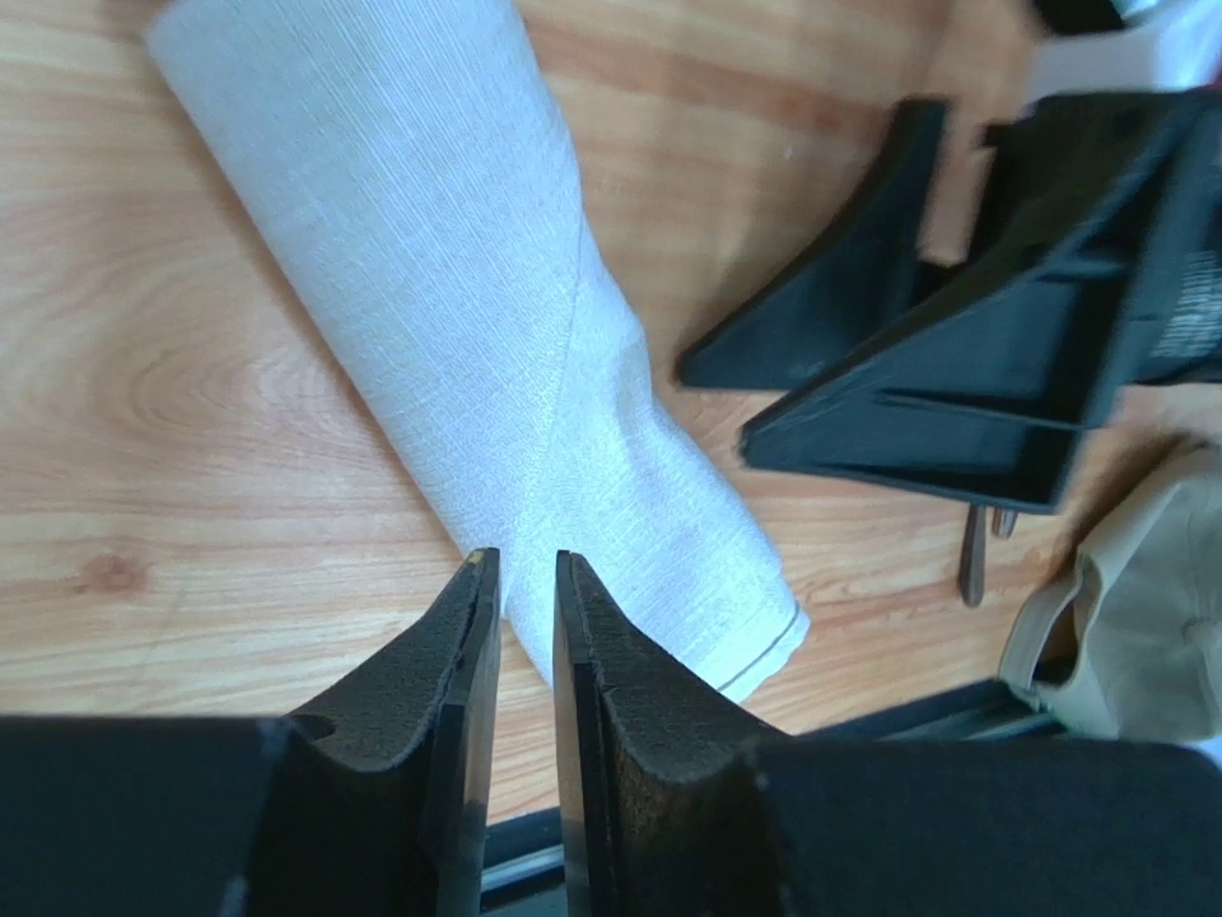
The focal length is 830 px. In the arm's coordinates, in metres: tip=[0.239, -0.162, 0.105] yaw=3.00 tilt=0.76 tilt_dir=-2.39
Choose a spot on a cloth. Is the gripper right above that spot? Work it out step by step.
Cloth: at (469, 326)
Going straight down, the gripper lands at: (343, 438)
Gap right in the picture ≈ 0.025 m
Gap up in the picture ≈ 0.034 m
Picture right, in the arm's axes = (cos(yaw), sin(yaw)) = (cos(3.00), sin(3.00)) = (-0.990, 0.141)
Picture up, in the arm's axes = (-sin(yaw), cos(yaw)) = (-0.141, -0.990)
Move = gap right * picture right + gap up * picture up = 0.025 * (-0.990, 0.141) + 0.034 * (-0.141, -0.990) = (-0.030, -0.030) m
Target = tip + move = (0.239, -0.162) + (-0.030, -0.030) = (0.209, -0.192) m
Distance to move = sqrt((-0.030)^2 + (-0.030)^2) = 0.042 m
Lined up (within 0.02 m)? 0.042 >= 0.02, so no
